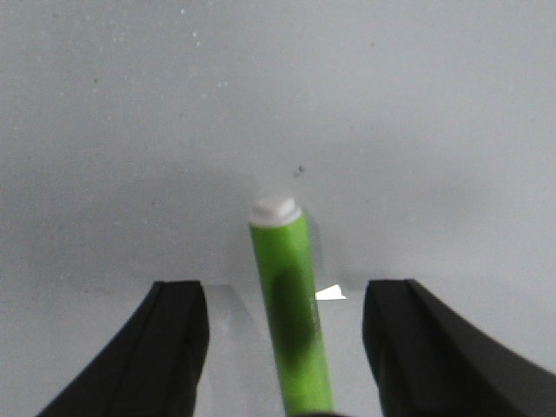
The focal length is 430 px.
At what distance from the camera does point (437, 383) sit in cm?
7.9

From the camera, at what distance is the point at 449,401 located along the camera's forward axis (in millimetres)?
75

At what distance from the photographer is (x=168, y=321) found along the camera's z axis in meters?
0.095

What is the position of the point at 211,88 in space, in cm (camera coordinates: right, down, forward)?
(-1.8, -3.1, 12.2)

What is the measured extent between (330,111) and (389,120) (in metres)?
0.018

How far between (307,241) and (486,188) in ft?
0.190

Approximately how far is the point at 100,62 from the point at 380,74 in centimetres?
7.9

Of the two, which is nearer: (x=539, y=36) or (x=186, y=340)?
(x=186, y=340)

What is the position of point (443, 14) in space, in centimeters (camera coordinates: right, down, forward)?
(4.7, -5.2, 12.1)

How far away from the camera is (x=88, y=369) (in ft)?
0.267

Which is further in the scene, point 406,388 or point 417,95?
point 417,95

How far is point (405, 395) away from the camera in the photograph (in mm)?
80

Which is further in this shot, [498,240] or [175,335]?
[498,240]

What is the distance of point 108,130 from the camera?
0.406 feet

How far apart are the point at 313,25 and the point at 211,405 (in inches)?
4.90

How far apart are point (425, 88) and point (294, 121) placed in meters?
0.039

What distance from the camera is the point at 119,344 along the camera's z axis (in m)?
0.088

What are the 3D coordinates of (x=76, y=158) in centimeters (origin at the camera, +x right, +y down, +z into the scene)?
(-5.8, -1.2, 12.5)

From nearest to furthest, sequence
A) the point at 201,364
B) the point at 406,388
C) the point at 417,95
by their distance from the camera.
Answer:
the point at 406,388, the point at 201,364, the point at 417,95

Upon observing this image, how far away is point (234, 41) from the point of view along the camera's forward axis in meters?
0.120

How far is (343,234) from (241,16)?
0.230 ft

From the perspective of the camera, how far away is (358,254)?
0.444 ft

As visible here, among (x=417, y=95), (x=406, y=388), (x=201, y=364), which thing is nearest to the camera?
(x=406, y=388)
